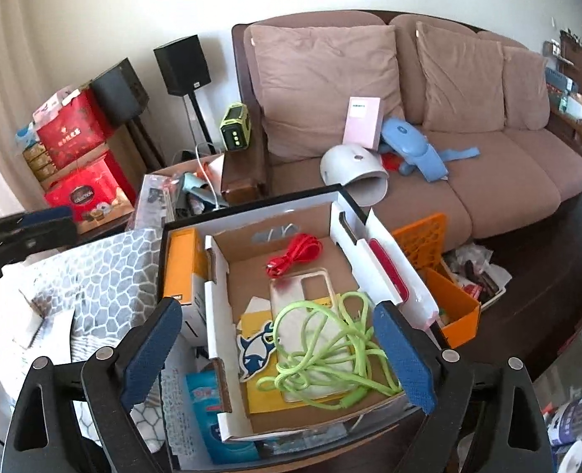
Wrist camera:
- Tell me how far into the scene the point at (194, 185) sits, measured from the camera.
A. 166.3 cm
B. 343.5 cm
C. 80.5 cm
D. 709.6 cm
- C. 80.5 cm
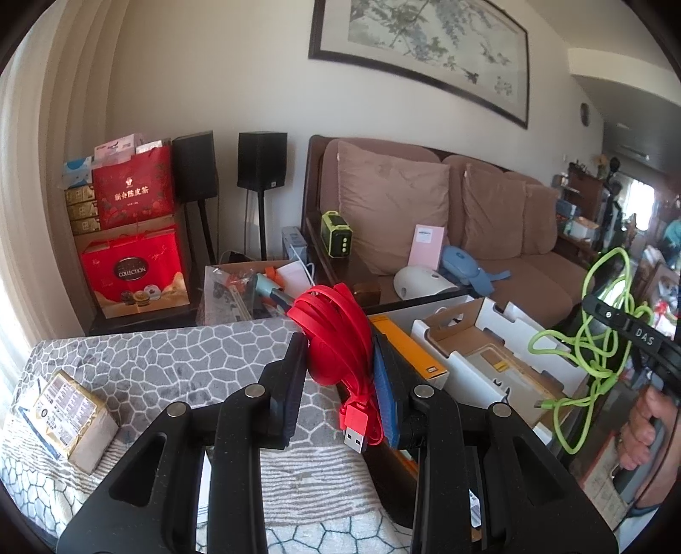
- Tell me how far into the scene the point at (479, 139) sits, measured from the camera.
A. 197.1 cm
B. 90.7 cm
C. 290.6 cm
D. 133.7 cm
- D. 133.7 cm
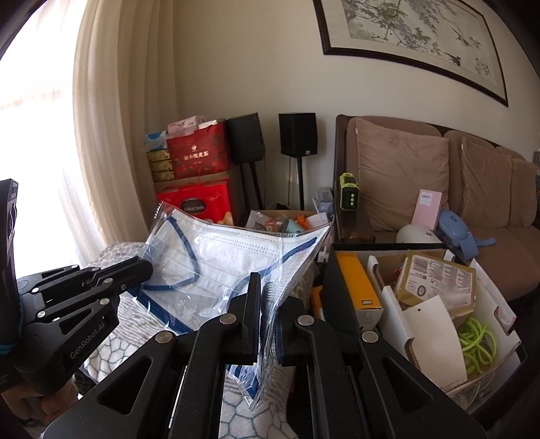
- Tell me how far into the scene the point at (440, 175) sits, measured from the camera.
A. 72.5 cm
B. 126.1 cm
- A. 72.5 cm
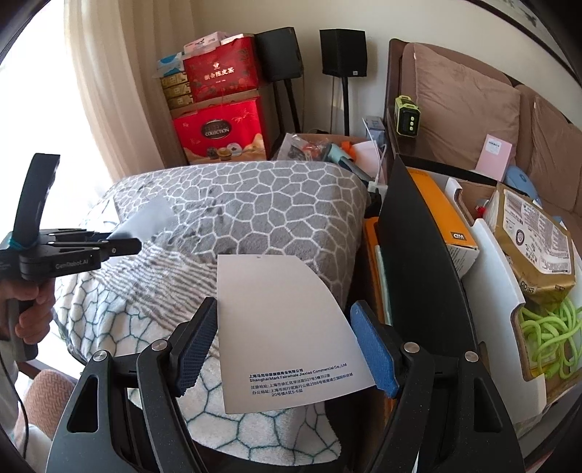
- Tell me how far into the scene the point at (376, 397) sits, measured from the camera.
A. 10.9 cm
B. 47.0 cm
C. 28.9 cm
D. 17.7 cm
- D. 17.7 cm
